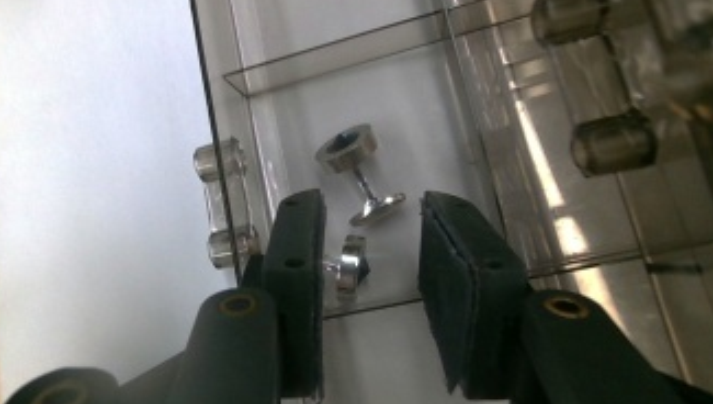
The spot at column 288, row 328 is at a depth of 7.1 centimetres.
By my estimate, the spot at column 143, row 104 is 15.7 centimetres from the camera.
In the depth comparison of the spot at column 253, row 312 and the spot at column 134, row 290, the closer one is the spot at column 253, row 312.
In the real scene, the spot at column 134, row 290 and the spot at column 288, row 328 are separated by 9.9 centimetres, point to point.
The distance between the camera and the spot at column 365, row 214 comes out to 14.0 centimetres.
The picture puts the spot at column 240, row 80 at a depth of 15.2 centimetres.
